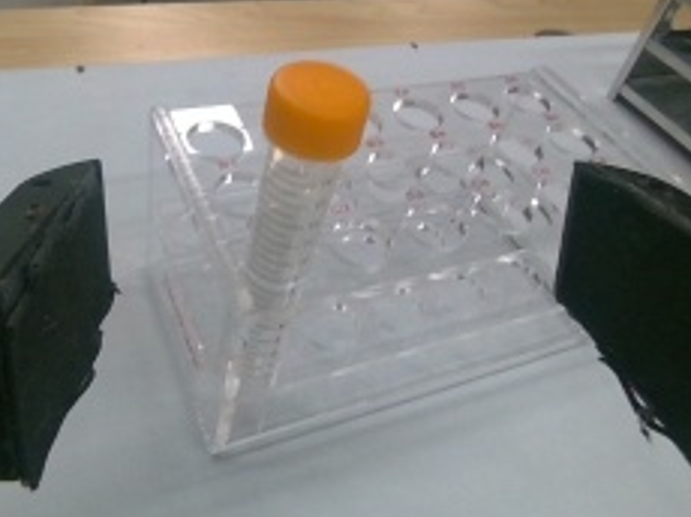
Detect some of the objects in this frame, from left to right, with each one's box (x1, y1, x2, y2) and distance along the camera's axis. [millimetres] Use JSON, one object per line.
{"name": "clear acrylic tube rack", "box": [150, 72, 640, 454], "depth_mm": 172}
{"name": "orange-capped plastic tube", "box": [264, 60, 370, 162], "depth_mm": 125}

